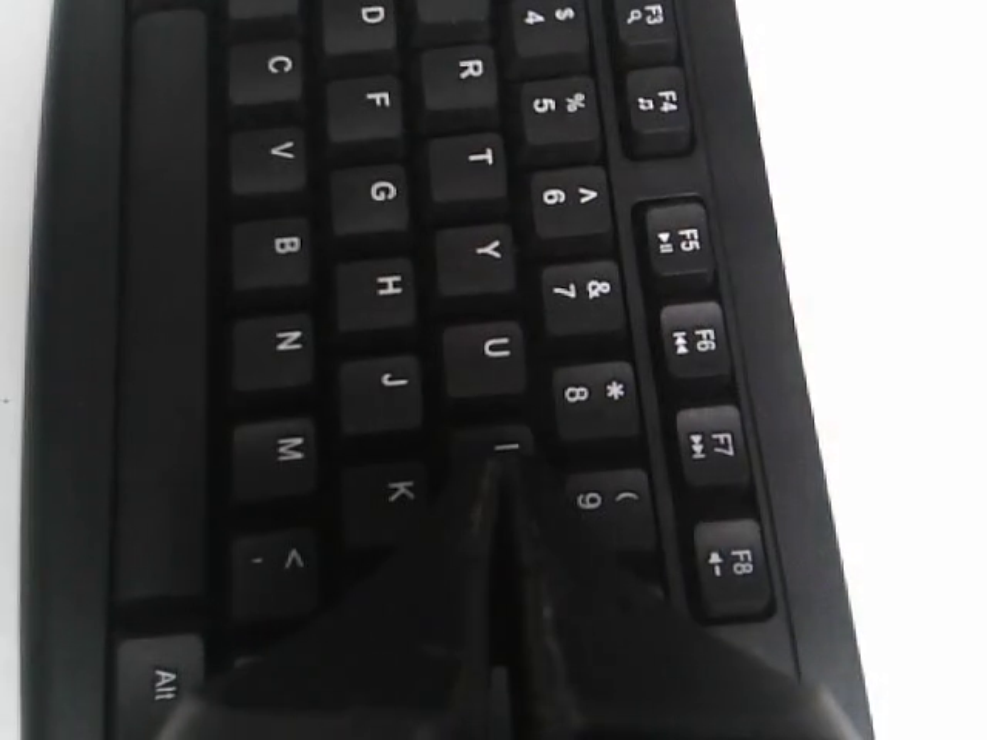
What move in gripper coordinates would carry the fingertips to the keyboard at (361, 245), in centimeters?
Go 2.6 centimeters to the left, 4.0 centimeters up and 4.1 centimeters forward.
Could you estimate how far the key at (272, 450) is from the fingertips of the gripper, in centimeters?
Approximately 4.5 centimeters.
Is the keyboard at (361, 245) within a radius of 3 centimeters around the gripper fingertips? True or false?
False.
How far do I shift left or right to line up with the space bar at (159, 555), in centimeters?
5.8 centimeters to the left.
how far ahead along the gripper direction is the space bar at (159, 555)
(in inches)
I'd say 0.4 inches.
